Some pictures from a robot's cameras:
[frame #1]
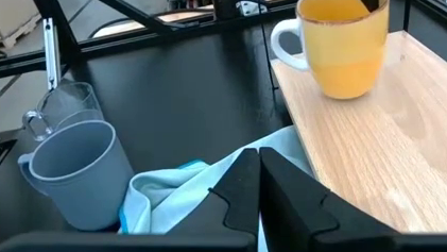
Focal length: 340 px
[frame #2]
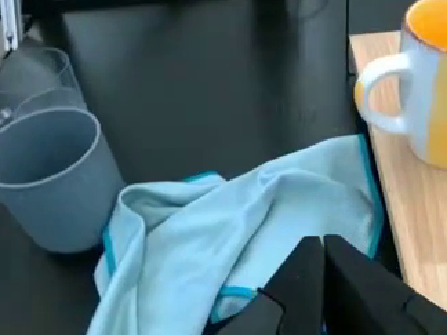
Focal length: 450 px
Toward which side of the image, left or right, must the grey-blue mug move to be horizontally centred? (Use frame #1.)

right

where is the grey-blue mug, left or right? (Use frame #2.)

left

